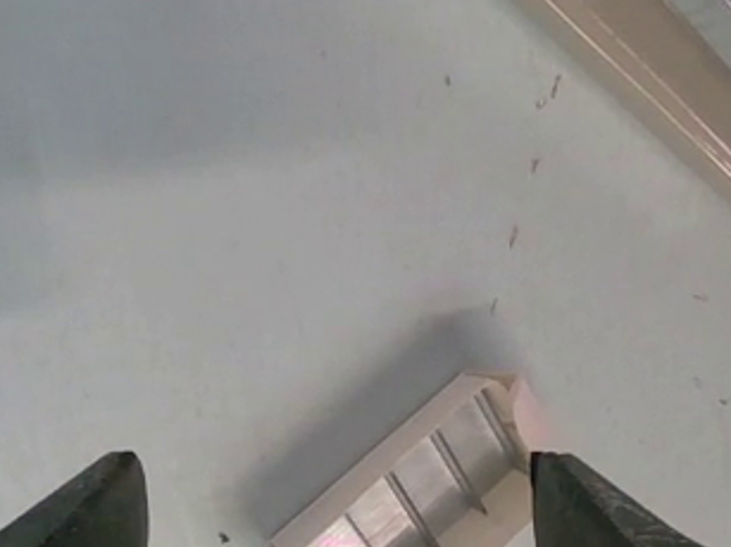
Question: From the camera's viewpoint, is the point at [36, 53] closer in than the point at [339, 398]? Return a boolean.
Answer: True

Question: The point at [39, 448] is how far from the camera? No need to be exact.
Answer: ~0.17 m.

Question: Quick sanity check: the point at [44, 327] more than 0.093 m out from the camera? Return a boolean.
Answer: True

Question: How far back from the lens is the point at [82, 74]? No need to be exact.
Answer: ~0.17 m.

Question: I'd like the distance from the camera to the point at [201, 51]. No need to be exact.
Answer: ~0.18 m.

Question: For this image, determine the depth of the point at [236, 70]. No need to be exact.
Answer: ~0.18 m.

